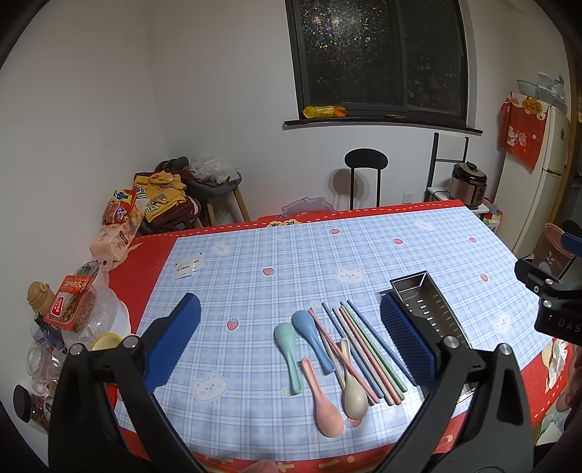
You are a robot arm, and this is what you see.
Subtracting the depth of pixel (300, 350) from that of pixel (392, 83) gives 776 mm.
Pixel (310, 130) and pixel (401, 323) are 1308 mm apart.
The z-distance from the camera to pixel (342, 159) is 1333 mm.
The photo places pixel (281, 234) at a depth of 643 mm.
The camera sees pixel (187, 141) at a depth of 1182 mm.
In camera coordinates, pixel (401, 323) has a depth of 85 mm.
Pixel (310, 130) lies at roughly 1222 mm from the camera.
